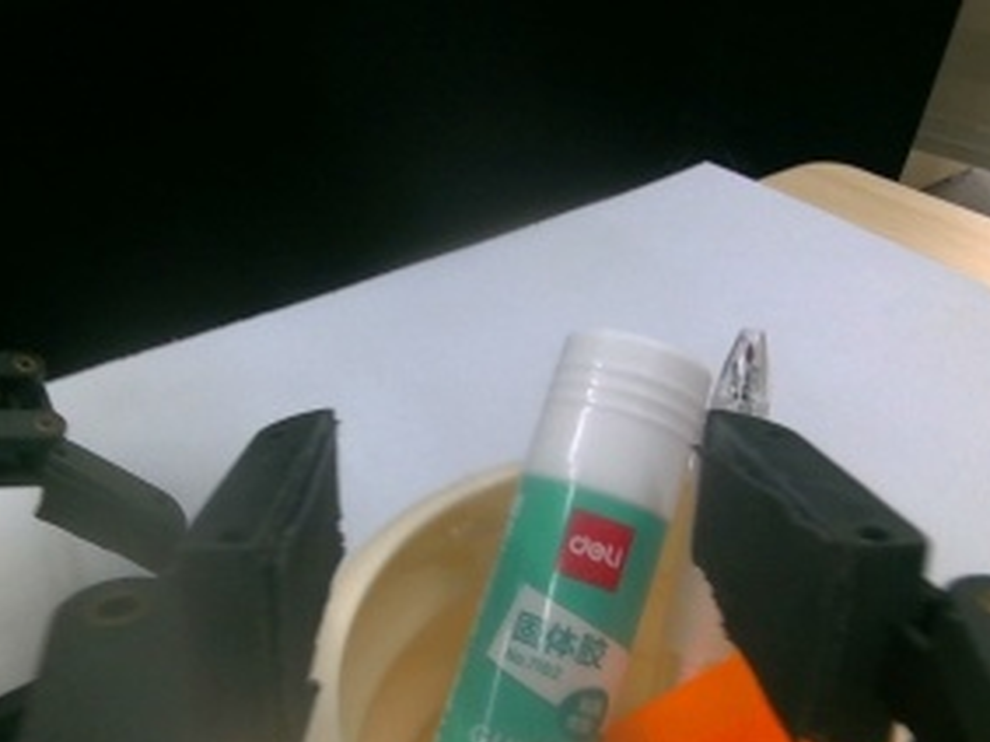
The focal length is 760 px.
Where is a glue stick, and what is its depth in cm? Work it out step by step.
Pixel: (540, 673)
Opposite edges: (494, 576), (634, 620)
Span in the image = √((634 - 494)² + (620 - 576)²) = 147 px
True span ≈ 2.2 cm
Distance from the camera = focal length · true span / span in the image = 760 · 2.2 / 147 = 11.4 cm
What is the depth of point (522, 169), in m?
0.880
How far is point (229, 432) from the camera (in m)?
0.322
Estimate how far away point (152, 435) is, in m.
0.327
